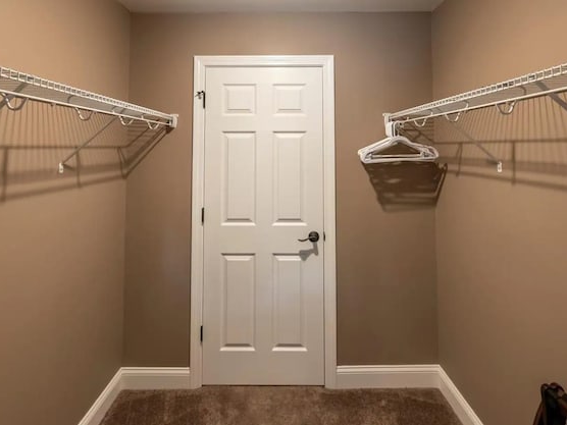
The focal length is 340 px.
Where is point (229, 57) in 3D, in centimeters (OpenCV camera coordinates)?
(-36, -105, 232)

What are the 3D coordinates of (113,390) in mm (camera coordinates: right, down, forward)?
(-1081, 1136, 2177)

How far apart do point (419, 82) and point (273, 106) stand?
39.8 inches

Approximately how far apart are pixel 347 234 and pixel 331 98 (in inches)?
36.8

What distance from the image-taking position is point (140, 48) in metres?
2.32

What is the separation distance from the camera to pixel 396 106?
2332mm

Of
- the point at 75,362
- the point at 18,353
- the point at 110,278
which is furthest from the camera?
the point at 110,278

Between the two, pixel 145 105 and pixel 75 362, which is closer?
pixel 75 362

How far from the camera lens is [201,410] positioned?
2.09 m

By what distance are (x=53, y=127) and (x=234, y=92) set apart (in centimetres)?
113

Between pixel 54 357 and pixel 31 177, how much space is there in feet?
2.75

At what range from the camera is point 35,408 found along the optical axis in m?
1.48

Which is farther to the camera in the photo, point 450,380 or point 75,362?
point 450,380

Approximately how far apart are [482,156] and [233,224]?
1538mm

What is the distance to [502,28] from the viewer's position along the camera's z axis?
1.60m

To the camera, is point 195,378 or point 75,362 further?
point 195,378

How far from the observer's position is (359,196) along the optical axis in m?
2.33

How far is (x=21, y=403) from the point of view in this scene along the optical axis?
140cm

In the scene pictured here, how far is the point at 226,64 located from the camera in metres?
2.32

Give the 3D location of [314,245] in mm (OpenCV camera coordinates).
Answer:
(213, 223, 2333)

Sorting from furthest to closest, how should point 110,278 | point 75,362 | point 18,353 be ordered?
1. point 110,278
2. point 75,362
3. point 18,353

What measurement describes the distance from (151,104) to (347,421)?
2357 millimetres

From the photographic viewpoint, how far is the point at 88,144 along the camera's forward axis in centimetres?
187
